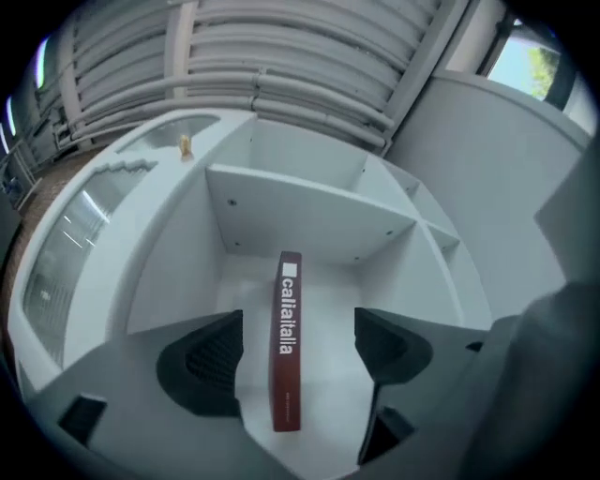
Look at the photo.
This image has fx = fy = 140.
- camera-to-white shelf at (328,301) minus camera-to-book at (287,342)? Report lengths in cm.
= 20.0
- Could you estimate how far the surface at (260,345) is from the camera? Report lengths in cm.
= 25.4
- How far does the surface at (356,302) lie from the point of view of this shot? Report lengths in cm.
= 36.0
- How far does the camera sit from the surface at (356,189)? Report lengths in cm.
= 47.7
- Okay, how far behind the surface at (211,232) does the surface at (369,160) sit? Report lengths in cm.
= 19.9
